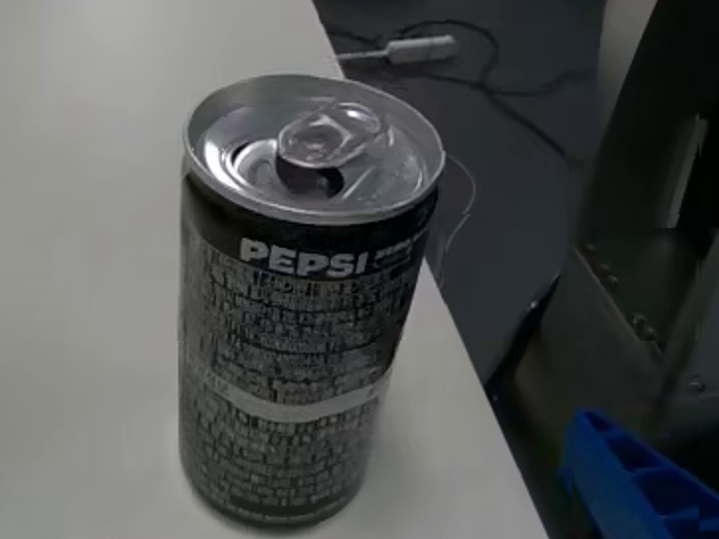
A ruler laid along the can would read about 11.1 cm.
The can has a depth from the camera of 14.8 cm.
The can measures 4.9 cm across.
